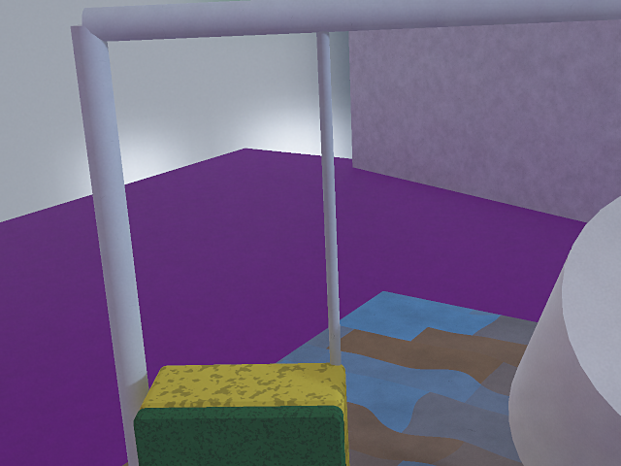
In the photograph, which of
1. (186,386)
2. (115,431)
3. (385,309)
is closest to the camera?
(186,386)

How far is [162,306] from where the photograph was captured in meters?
3.313

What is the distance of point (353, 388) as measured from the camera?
0.729 m

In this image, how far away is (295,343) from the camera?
2918 millimetres

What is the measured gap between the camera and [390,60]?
16.554ft

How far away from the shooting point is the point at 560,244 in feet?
12.576

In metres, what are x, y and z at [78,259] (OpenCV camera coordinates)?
(-1.155, 0.133, 3.936)

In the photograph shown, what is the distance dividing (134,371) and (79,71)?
0.100m

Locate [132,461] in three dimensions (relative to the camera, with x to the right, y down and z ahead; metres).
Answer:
(-0.062, 0.080, 0.277)

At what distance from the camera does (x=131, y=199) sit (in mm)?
5011

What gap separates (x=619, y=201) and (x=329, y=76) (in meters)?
0.095

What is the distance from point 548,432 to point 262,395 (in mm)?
96

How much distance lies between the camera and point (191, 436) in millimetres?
240

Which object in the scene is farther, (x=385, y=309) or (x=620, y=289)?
(x=385, y=309)

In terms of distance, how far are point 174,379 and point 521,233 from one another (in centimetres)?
391.7

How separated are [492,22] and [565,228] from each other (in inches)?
158.69

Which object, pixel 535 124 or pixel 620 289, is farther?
pixel 535 124

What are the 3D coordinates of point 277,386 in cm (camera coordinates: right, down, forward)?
(-1.1, 4.9, 25.2)

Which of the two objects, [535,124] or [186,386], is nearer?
[186,386]

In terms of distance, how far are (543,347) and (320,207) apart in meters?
4.400

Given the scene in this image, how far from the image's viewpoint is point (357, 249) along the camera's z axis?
3.886 meters

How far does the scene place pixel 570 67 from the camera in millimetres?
4014

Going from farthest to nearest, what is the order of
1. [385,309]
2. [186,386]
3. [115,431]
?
[115,431] → [385,309] → [186,386]
